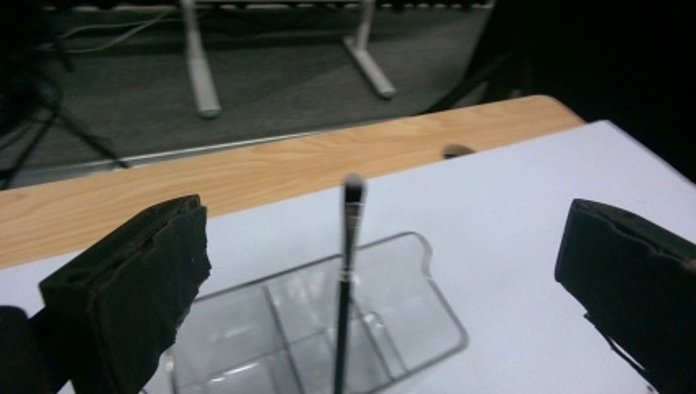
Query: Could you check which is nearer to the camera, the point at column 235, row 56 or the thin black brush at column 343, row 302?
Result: the thin black brush at column 343, row 302
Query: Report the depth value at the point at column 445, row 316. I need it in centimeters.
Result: about 18.3 centimeters
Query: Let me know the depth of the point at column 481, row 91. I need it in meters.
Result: about 1.564 meters
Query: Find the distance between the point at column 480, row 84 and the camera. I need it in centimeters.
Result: about 152.6 centimeters
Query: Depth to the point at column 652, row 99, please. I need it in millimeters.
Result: about 969 millimeters
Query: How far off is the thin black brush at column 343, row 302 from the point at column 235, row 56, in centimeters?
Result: about 165.8 centimeters
